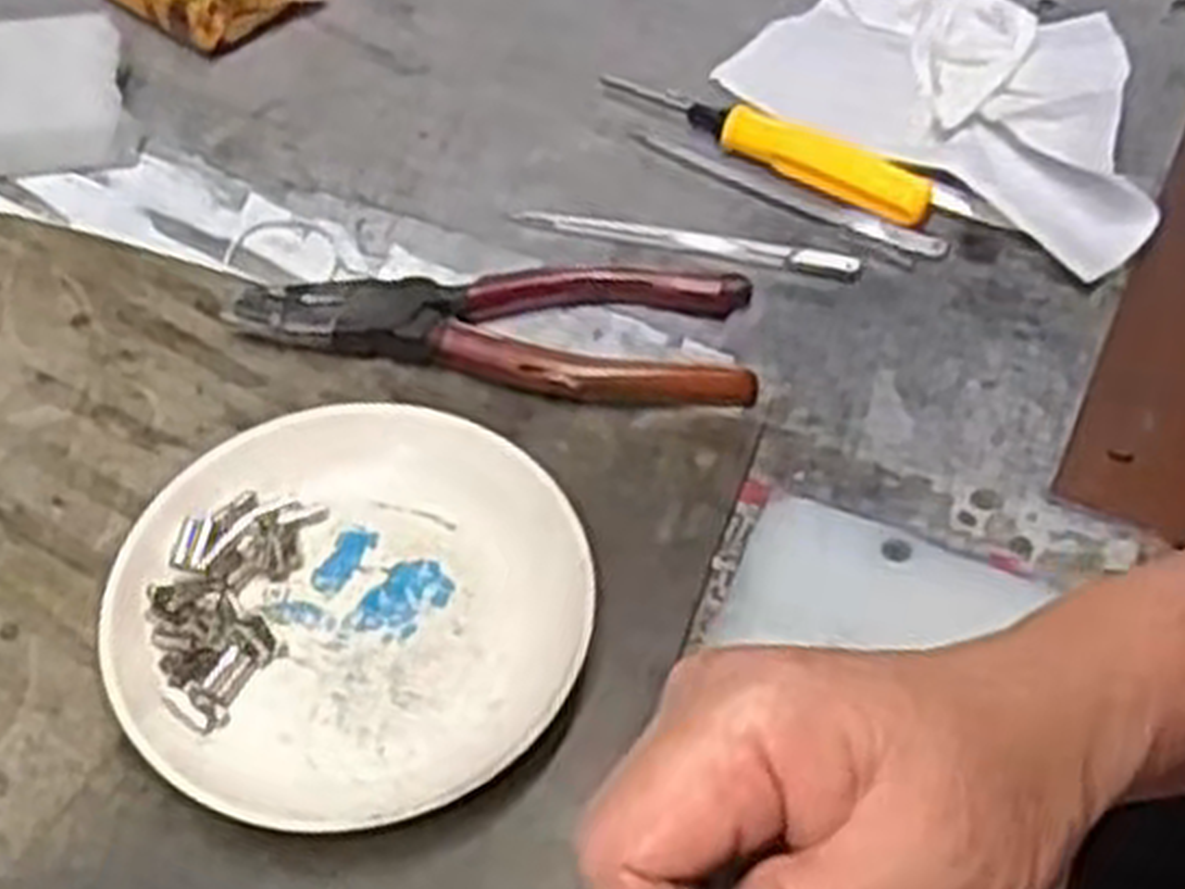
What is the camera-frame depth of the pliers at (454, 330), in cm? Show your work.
Edges: (227, 307), (744, 307)
Real size across the line of sight ≈ 15.2 cm
Size in pixels = 744 − 227 = 517 px
Focal length ≈ 1580 px
Depth = focal length × real size ÷ size in pixels = 1580 × 15.2 ÷ 517 = 46.5 cm
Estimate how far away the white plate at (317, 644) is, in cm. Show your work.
Edges: (98, 612), (597, 612)
Real size across the line of sight ≈ 12.7 cm
Size in pixels = 597 − 98 = 499 px
Depth = focal length × real size ÷ size in pixels = 1580 × 12.7 ÷ 499 = 40.2 cm
